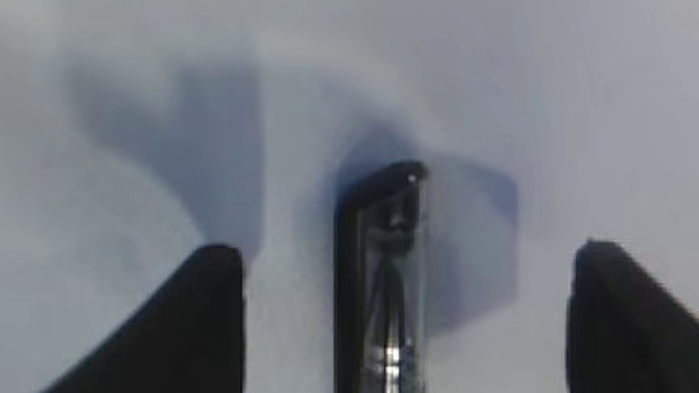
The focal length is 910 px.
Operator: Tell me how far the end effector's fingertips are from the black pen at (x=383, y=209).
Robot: 1.4 cm
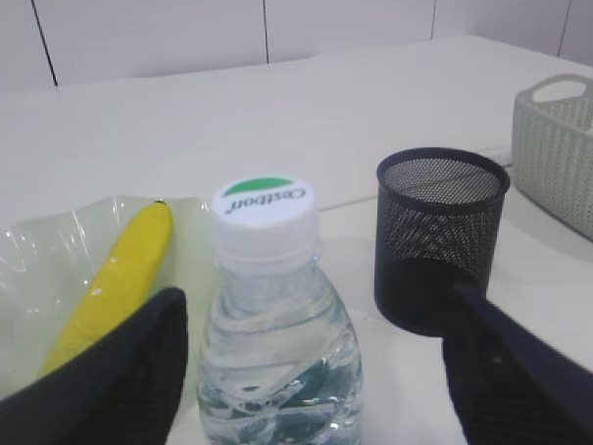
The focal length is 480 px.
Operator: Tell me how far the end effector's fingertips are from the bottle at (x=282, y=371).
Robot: 3.6 cm
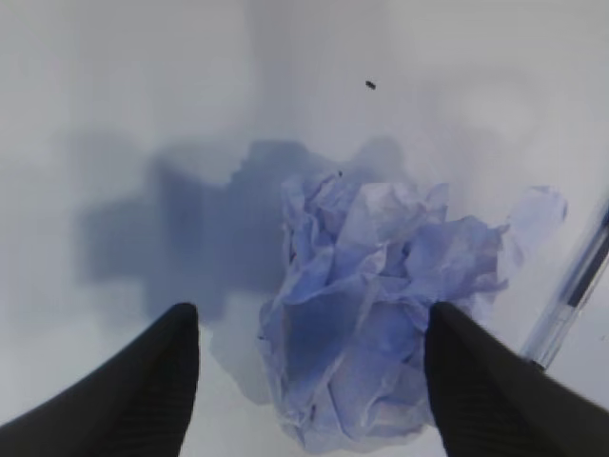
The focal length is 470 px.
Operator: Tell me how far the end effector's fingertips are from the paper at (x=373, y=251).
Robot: 2.8 cm
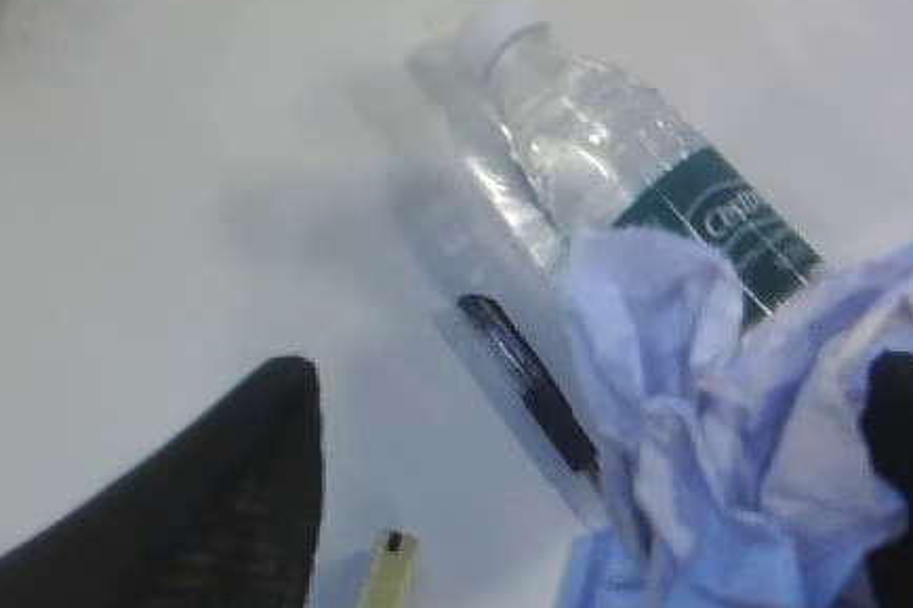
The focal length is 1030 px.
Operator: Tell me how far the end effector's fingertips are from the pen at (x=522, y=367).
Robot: 22.3 cm
